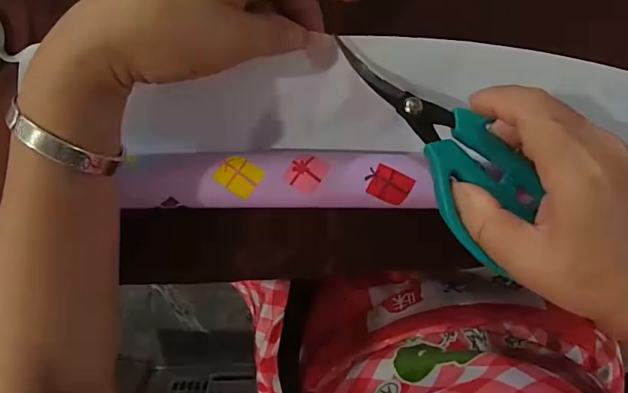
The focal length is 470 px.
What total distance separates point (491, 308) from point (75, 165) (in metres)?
0.315

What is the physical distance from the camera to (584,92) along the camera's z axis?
26.2 centimetres

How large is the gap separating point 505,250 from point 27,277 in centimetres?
21.6

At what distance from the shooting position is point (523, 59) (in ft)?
0.839

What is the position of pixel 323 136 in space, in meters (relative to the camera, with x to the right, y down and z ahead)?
(0.006, -0.034, 0.267)

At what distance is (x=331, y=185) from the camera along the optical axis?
0.248 m

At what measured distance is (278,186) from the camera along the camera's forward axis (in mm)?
246

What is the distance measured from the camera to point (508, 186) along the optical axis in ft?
0.737

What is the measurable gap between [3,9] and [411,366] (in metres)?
0.356

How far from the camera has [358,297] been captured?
40.6cm

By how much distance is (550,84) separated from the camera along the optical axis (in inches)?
10.18

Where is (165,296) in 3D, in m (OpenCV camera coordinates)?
(-0.366, 0.240, 1.099)

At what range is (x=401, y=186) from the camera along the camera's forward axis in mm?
252

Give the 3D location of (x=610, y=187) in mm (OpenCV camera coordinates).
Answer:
(124, -6, 170)

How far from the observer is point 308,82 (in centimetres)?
25.3
